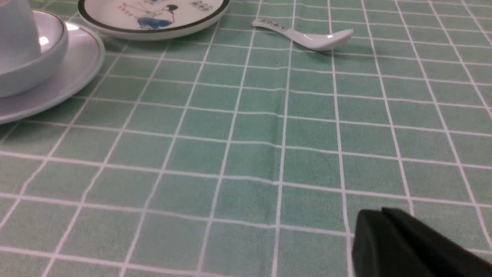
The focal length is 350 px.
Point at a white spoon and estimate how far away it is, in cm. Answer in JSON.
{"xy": [320, 42], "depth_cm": 39.5}
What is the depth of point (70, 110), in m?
0.330
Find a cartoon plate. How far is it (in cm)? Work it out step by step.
Pixel: (130, 19)
Endpoints: (84, 20), (218, 20)
Span in pixels = 218 - 84 = 134 px
Physical span ~ 15.4 cm
Depth = focal length * physical span / span in pixels = 350 * 15.4 / 134 = 40.2 cm
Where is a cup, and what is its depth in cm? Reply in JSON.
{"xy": [19, 39], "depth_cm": 30.2}
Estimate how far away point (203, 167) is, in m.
0.285
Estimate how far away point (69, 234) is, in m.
0.241
